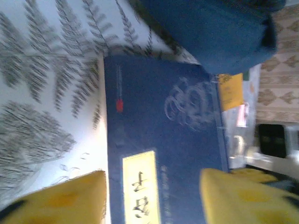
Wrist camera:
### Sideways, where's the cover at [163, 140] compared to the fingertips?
9 mm to the right.

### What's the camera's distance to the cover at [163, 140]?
Approx. 160 mm.

